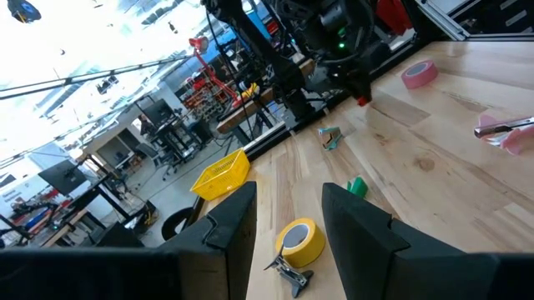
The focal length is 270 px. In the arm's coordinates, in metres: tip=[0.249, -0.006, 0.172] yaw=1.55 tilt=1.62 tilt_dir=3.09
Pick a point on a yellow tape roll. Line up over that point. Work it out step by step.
Yellow tape roll: at (301, 236)
Spot straight below the gripper: below the picture
Error right in the picture ≈ -0.065 m
Error up in the picture ≈ 0.205 m
Picture right, in the arm's axes = (cos(yaw), sin(yaw)) = (cos(1.55), sin(1.55)) = (0.021, 1.000)
Picture up, in the arm's axes = (-sin(yaw), cos(yaw)) = (-1.000, 0.021)
Move = error right × picture right + error up × picture up = -0.065 × (0.021, 1.000) + 0.205 × (-1.000, 0.021) = (-0.206, -0.061) m
Target = tip + move = (0.249, -0.006) + (-0.206, -0.061) = (0.043, -0.067) m
Distance to move = √((-0.206)² + (-0.061)²) = 0.215 m
Already lined up (within 0.02 m)? 0.215 ≥ 0.02, so no
